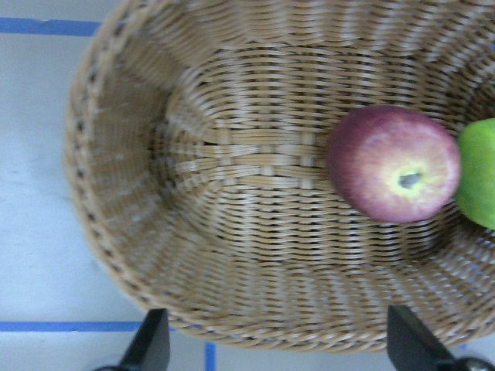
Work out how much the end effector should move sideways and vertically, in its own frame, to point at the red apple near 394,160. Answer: Right: 7.0 cm / up: 6.8 cm.
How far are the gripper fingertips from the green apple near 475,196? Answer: ~16.0 cm.
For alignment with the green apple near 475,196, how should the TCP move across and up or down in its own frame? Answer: Right: 13.4 cm / up: 4.4 cm.
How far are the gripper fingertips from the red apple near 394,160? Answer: ~11.0 cm.
